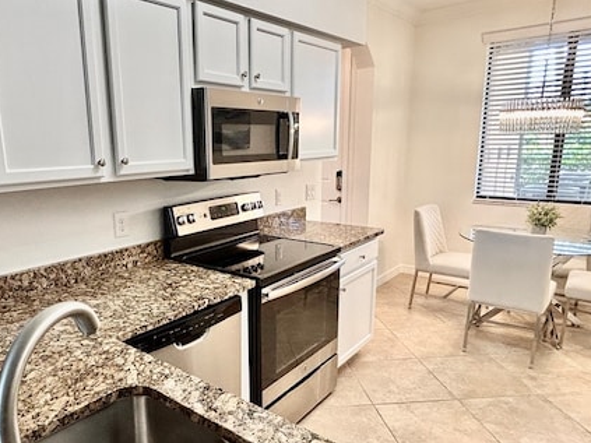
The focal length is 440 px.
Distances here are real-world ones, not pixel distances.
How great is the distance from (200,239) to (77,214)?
0.67 m

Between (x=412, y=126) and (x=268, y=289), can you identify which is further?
(x=412, y=126)

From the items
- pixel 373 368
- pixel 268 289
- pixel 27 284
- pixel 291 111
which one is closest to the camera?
pixel 27 284

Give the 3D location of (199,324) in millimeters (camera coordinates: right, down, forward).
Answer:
(-366, 390, 1598)

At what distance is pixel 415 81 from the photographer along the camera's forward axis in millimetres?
4919

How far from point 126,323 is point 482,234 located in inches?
101

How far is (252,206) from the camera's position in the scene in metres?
2.60

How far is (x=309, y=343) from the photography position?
231 cm

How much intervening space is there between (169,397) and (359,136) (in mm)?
3712

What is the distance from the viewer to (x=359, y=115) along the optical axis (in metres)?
4.33

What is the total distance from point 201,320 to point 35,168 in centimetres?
78

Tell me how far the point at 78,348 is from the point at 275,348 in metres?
1.03

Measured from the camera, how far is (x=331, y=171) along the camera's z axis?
4.49 m

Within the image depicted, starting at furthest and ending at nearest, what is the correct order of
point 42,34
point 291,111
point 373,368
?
1. point 373,368
2. point 291,111
3. point 42,34

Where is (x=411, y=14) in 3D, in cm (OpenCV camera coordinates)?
(110, -203, 463)

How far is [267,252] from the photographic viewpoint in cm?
234

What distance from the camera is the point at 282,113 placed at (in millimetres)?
2360

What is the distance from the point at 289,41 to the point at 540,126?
86.1 inches

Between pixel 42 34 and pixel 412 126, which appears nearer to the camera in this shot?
pixel 42 34

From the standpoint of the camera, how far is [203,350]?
1.63 m

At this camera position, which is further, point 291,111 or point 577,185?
point 577,185

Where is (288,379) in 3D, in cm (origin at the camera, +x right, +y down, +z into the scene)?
(-4, 79, 216)

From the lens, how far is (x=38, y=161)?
1338 millimetres
